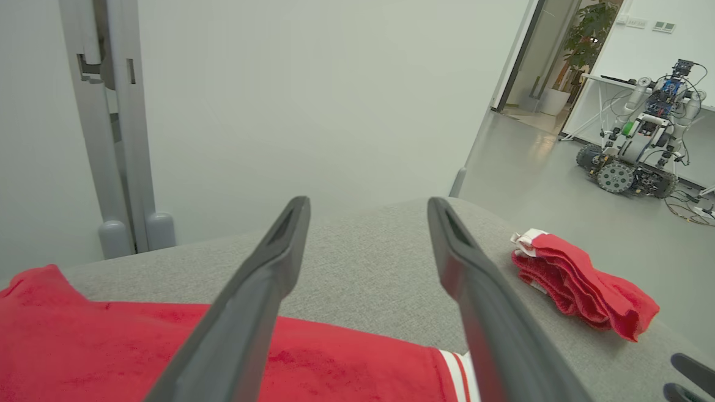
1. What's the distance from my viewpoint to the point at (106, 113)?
42cm.
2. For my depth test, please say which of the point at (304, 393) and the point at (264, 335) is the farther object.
The point at (304, 393).
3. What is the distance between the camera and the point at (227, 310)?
7cm.
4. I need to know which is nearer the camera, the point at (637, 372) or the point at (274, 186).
The point at (637, 372).
